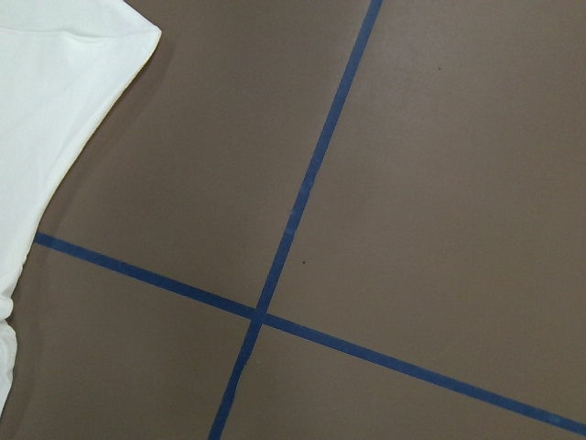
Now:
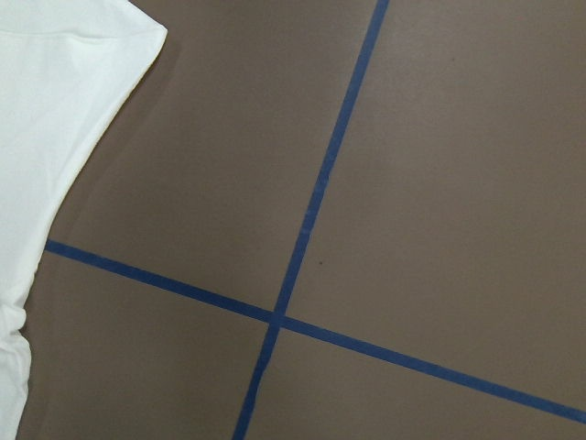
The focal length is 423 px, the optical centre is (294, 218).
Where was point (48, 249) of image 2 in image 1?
[36, 241]
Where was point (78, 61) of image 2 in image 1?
[73, 59]
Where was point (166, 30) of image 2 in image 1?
[160, 31]
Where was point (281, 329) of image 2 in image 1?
[263, 326]
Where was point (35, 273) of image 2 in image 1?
[23, 265]
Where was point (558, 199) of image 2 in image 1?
[537, 207]
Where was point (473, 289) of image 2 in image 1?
[452, 292]
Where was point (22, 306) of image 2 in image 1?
[9, 296]
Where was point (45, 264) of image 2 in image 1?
[33, 256]
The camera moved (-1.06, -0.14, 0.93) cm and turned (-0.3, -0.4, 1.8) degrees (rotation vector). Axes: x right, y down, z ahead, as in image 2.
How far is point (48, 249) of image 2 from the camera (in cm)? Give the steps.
In image 1: (36, 241)
Lens distortion: small
With the camera's turn undone = (36, 241) rotated by (0.3, 0.4, -1.8) degrees = (41, 247)
Disparity in x = 41 - 48 = -7 px, too small to triangulate
Depth by eye ~ 35.2 cm
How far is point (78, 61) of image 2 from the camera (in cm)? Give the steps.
In image 1: (73, 59)
Lens distortion: small
With the camera's turn undone = (73, 59) rotated by (0.3, 0.4, -1.8) degrees = (71, 64)
Disparity in x = 71 - 78 = -7 px, too small to triangulate
Depth by eye ~ 36.1 cm
